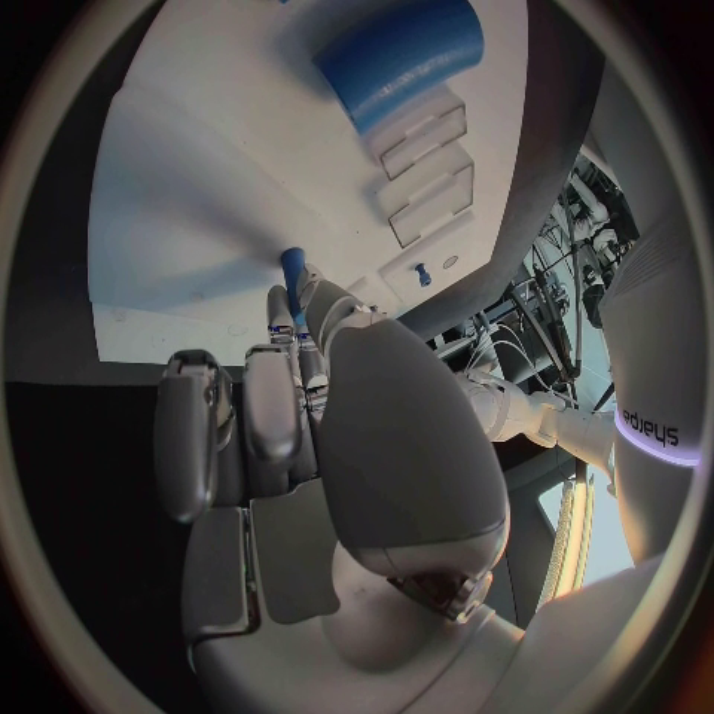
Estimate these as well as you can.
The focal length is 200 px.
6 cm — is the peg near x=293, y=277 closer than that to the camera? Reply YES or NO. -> NO.
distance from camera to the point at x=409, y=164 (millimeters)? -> 93 mm.
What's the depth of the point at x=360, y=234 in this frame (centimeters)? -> 15.0 cm.
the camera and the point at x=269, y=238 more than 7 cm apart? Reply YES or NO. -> YES.
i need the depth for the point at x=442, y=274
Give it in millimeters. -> 255 mm.
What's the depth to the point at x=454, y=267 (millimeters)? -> 248 mm.
